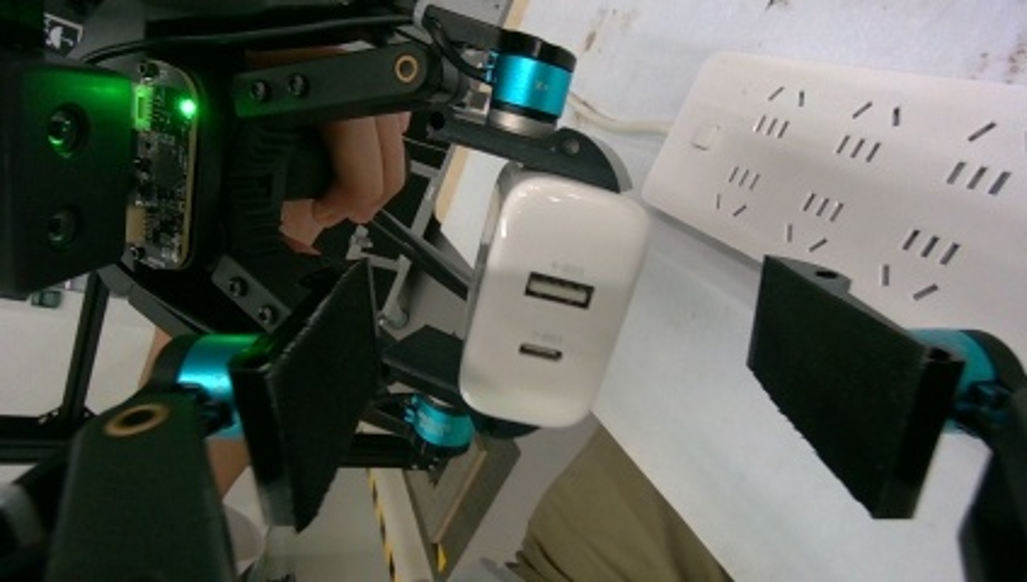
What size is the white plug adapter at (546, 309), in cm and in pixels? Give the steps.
Real size ≈ 4.6 cm
Opposite edges: (517, 420), (580, 183)
Apparent size = sqrt((580 - 517)^2 + (420 - 183)^2) = 245 px
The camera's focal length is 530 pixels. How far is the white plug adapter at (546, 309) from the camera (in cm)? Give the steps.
Depth = focal length * real size / apparent size = 530 * 4.6 / 245 = 10.0 cm
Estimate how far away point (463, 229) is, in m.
0.549
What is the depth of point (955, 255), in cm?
17.2
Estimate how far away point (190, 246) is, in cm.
12.4
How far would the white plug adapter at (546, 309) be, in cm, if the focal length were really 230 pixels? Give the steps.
Depth = focal length * real size / apparent size = 230 * 4.6 / 245 = 4.3 cm
